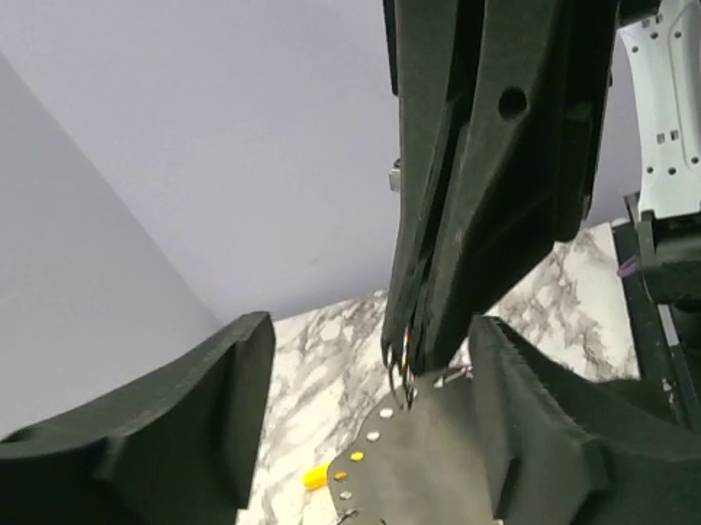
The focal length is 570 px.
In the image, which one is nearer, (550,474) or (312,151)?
(550,474)

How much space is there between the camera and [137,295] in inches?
37.83

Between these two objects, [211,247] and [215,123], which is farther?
[211,247]

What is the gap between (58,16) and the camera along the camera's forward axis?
0.821 meters

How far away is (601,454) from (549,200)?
138 millimetres

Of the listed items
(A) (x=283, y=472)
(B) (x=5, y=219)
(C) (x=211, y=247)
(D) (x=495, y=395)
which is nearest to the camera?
(D) (x=495, y=395)

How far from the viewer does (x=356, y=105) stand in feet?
2.562

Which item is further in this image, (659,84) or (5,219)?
(5,219)

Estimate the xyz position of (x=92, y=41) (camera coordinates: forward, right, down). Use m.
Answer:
(0.830, -0.365, -0.314)

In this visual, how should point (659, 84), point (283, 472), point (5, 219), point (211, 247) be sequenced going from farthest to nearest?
point (211, 247)
point (5, 219)
point (283, 472)
point (659, 84)

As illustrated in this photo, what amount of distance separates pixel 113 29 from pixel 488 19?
0.794 meters

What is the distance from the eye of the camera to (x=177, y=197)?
0.955 m

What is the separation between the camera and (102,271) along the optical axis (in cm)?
91.6

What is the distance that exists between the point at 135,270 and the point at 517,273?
0.884 m

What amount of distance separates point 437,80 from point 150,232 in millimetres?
929

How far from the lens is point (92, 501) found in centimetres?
6.4

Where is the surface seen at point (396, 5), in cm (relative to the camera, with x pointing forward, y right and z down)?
(16.6, 1.4, -7.6)

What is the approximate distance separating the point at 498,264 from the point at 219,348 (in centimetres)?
10.0

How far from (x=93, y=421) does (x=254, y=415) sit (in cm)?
5.4

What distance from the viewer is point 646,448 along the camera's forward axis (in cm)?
6.4

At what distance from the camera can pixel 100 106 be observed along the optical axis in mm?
890

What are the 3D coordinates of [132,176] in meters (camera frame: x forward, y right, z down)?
(0.952, -0.353, -0.141)

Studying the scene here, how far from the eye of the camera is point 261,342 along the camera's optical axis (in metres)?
0.138
